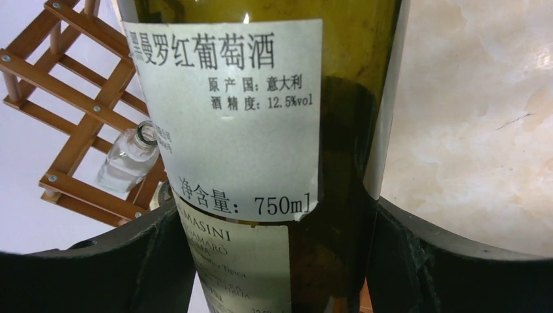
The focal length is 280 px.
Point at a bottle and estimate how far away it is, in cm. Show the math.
Pixel: (131, 158)
Opposite edges: (112, 146), (151, 168)
Span in pixels = sqrt((151 - 112)^2 + (168 - 146)^2) = 45 px
Real span ≈ 5.5 cm
Distance from the camera = focal length * real span / span in pixels = 280 * 5.5 / 45 = 34.2 cm
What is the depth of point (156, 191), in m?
0.402
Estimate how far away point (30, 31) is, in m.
0.359
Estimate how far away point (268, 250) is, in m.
0.075
